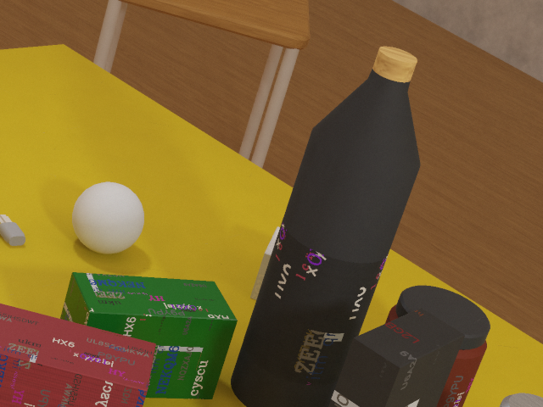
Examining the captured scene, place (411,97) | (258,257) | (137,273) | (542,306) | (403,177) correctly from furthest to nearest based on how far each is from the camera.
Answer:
(411,97), (542,306), (258,257), (137,273), (403,177)

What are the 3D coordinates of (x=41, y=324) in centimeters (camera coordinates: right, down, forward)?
(-16.7, 8.8, 100.5)

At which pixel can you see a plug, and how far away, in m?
(11,231), 1.247 m

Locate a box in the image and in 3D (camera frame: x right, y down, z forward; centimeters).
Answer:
(163, 320), at (-8.3, 9.0, 106.0)

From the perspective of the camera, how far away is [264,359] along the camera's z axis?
1.102m

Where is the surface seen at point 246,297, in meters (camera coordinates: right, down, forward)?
(-0.023, 0.088, 1.288)

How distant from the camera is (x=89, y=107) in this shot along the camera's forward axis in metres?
1.589

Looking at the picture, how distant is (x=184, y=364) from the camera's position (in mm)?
1088

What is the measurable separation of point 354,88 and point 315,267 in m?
3.096

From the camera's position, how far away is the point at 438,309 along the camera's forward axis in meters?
1.145

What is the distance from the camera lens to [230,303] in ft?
4.165

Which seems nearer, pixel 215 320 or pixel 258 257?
pixel 215 320

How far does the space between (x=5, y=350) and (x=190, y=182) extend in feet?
1.788

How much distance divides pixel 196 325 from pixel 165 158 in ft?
1.549

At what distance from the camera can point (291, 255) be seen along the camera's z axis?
3.504 ft

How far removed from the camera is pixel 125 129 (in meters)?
1.561

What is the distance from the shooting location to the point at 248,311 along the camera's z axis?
4.149 ft

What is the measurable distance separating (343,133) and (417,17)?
4.100m

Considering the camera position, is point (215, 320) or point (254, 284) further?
point (254, 284)
